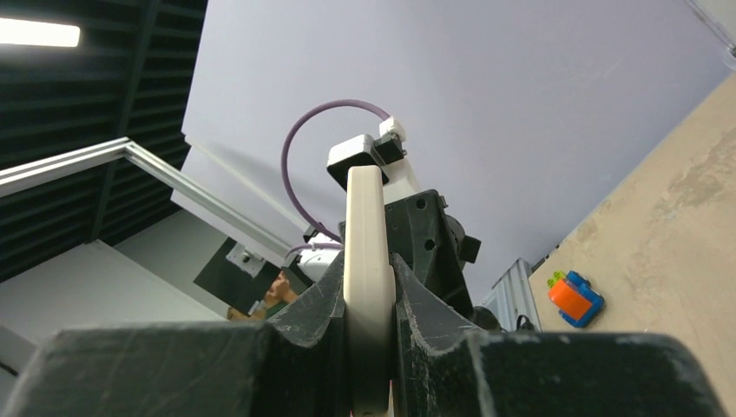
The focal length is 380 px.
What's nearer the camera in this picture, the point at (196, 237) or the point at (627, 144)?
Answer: The point at (627, 144).
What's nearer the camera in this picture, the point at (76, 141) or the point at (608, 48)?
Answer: The point at (608, 48).
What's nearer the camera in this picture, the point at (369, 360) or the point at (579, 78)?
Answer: The point at (369, 360).
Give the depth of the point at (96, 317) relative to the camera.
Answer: Approx. 259.5 centimeters.
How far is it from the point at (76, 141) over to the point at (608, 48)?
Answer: Approx. 289.0 centimeters.
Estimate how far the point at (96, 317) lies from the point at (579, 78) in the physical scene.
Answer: Approx. 315.6 centimeters.
